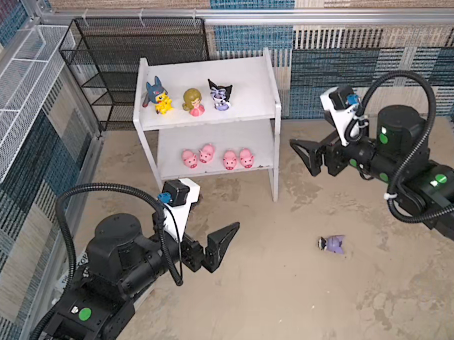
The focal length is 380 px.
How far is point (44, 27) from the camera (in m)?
0.949
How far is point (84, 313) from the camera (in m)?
0.475
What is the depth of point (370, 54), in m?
1.097
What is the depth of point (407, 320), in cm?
84.3
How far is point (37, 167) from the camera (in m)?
0.953
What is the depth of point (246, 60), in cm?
88.1
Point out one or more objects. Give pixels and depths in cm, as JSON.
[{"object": "black purple bat toy", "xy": [220, 94], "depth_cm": 74.9}, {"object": "yellow blue pokemon toy", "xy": [156, 94], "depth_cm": 74.9}, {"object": "olive green figure toy", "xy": [191, 96], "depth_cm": 75.3}, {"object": "black wire mesh rack", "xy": [105, 54], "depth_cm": 106.4}]
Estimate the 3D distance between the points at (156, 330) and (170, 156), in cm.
39.7
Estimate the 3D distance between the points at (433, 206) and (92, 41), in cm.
94.7
